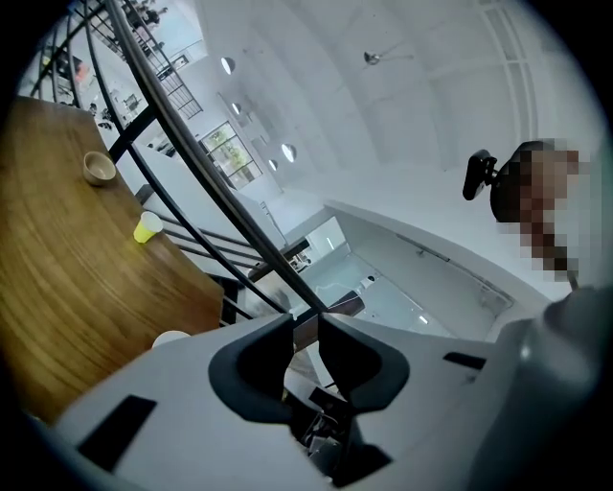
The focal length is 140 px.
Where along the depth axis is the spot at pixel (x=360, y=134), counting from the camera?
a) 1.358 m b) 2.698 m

b) 2.698 m

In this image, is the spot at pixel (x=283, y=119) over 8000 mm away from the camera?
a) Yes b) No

b) No

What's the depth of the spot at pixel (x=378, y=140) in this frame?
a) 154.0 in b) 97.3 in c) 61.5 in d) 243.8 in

b) 97.3 in

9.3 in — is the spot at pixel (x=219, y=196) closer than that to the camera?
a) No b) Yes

a) No

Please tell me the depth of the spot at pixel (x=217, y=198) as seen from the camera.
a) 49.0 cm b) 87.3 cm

a) 49.0 cm

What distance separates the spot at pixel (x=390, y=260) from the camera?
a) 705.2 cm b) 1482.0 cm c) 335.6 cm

c) 335.6 cm

